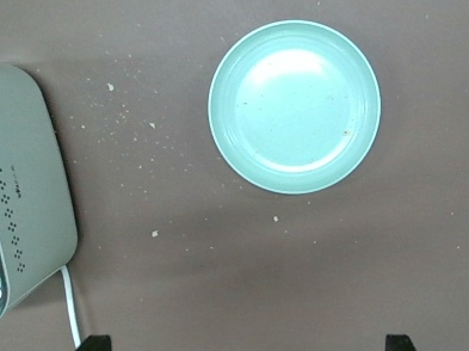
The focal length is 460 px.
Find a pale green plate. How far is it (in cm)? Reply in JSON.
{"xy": [296, 106], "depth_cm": 55.0}
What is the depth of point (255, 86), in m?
0.55
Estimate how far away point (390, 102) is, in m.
0.56
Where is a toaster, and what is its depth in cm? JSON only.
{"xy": [14, 178], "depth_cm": 43.4}
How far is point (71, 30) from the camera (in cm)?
53.3
